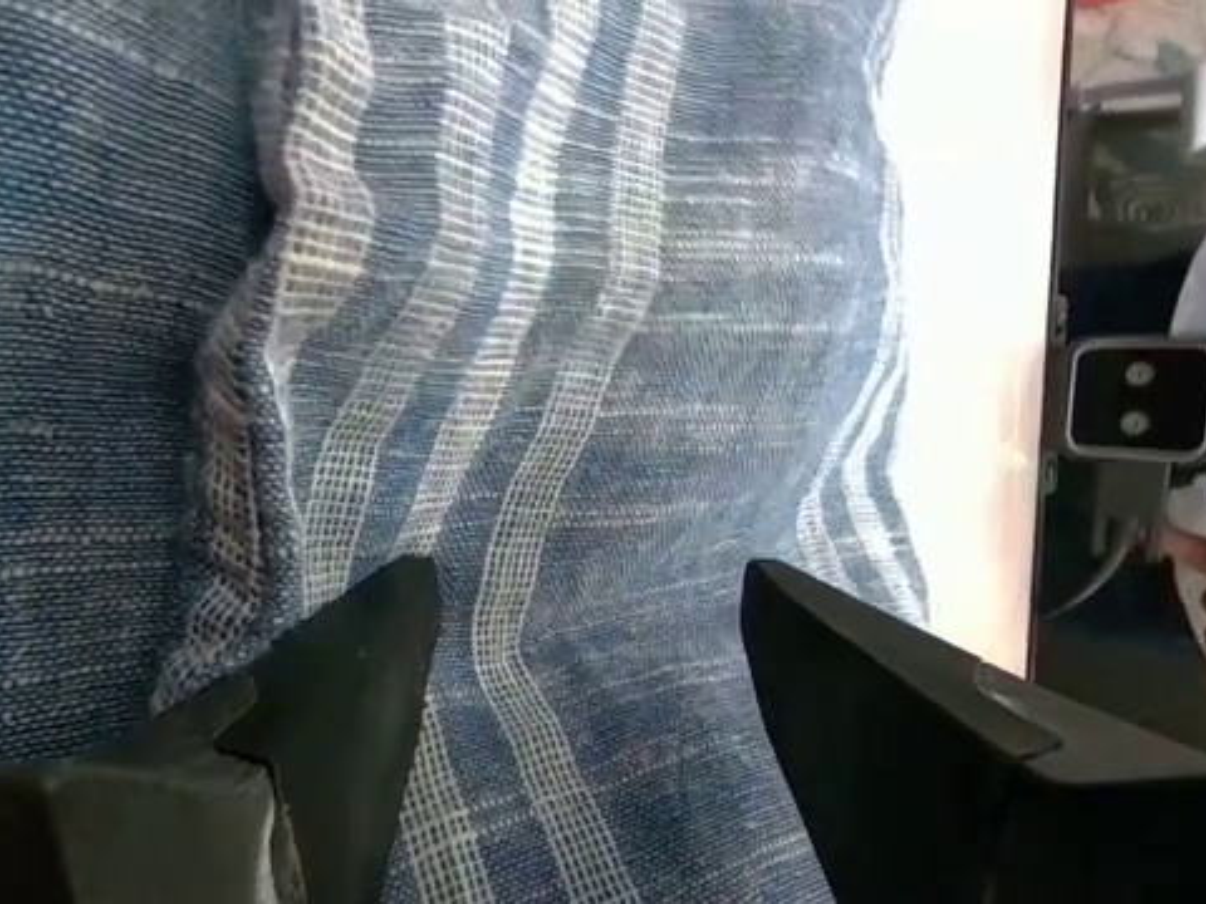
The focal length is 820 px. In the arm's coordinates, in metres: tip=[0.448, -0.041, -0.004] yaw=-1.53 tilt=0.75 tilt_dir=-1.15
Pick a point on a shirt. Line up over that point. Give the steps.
Shirt: at (569, 503)
Where the gripper would land: (503, 581)
Offset right in the picture ~ 0.012 m
Offset up in the picture ~ 0.011 m
Picture right, in the arm's axes = (cos(yaw), sin(yaw)) = (cos(-1.53), sin(-1.53)) = (0.041, -0.999)
Picture up, in the arm's axes = (-sin(yaw), cos(yaw)) = (0.999, 0.041)
Move = offset right * picture right + offset up * picture up = 0.012 * (0.041, -0.999) + 0.011 * (0.999, 0.041) = (0.011, -0.012) m
Goal = tip + move = (0.448, -0.041) + (0.011, -0.012) = (0.459, -0.053) m
Length of the move = sqrt(0.011**2 + (-0.012)**2) = 0.016 m
Lined up to begin with (within 0.02 m)? 0.016 < 0.02, so yes
